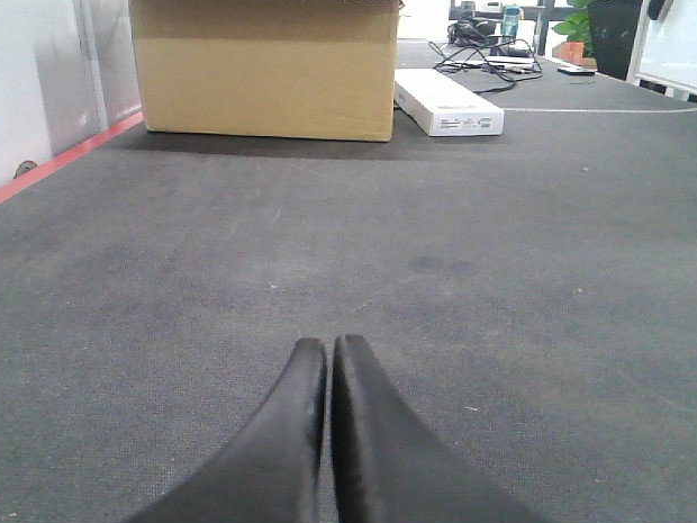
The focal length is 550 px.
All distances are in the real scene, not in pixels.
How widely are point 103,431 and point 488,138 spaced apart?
868 millimetres

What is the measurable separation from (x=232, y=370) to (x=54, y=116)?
0.77m

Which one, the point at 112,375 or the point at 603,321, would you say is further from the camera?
the point at 603,321

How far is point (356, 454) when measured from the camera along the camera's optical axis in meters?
0.08

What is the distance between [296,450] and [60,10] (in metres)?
1.11

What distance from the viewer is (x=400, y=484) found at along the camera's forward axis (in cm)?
6.9

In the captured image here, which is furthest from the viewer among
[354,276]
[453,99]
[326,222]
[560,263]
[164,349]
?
[453,99]

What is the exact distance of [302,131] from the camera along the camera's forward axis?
3.243 ft

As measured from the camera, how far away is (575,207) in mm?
712

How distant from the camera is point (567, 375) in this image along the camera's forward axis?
0.40m

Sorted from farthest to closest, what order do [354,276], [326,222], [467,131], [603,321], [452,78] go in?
[452,78] > [467,131] > [326,222] > [354,276] > [603,321]

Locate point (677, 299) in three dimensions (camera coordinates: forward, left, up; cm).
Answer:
(50.4, -28.8, -3.3)

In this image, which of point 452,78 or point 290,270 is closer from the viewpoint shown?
point 290,270

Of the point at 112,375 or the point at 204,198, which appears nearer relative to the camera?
the point at 112,375

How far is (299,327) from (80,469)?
0.599 feet

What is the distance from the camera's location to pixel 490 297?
0.50 m

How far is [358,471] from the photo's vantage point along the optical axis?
0.260 ft

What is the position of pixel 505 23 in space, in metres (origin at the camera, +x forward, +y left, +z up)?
(2.219, -0.626, 0.953)

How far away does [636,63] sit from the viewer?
65.76 inches

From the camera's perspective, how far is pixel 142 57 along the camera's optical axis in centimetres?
94.0

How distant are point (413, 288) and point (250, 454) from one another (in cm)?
44.1

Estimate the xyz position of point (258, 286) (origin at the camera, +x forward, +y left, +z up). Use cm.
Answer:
(50.6, 8.2, -2.3)
